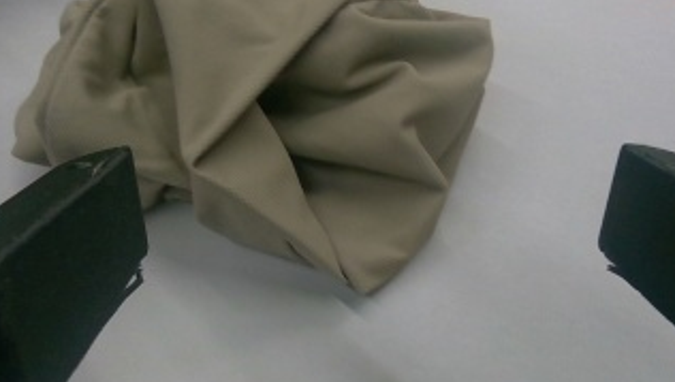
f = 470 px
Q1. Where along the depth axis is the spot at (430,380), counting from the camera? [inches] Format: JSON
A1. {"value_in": 6.0}

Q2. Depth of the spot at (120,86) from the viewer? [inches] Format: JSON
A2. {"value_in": 6.6}

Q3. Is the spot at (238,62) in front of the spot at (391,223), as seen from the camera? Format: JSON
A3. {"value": true}

